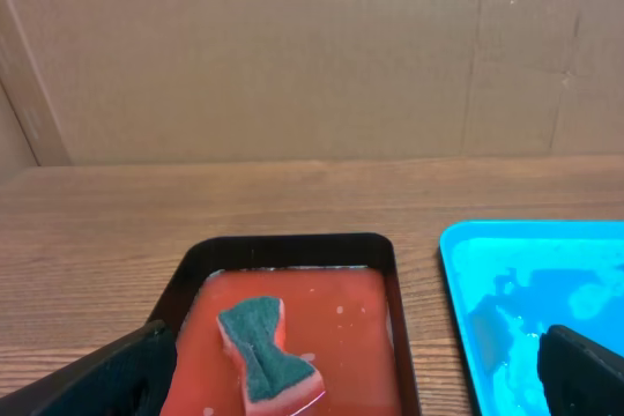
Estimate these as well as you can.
(1) Give me the side offset to the sponge, measured from the fingertips. Report lengths in inches.
Solution: In the left-right direction, the sponge is displaced from the claw by 1.9 inches left.
(2) Along the tool's pointing axis, how far past the tip is the sponge in inches?
Solution: In the pointing direction, the distance still to close between the jaws and the sponge is 3.7 inches.
